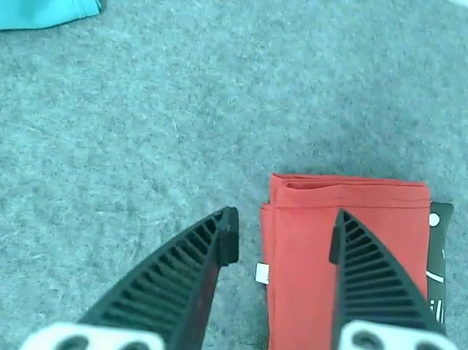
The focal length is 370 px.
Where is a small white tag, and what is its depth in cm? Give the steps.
Pixel: (263, 269)
Edges: (261, 283), (264, 263)
Size in the image = √((264 - 261)² + (283 - 263)²) = 20 px
Actual size ≈ 1.6 cm
Depth = focal length · actual size / size in the image = 370 · 1.6 / 20 = 29.6 cm
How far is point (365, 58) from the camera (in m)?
0.371
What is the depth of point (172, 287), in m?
0.092
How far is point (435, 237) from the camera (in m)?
0.328
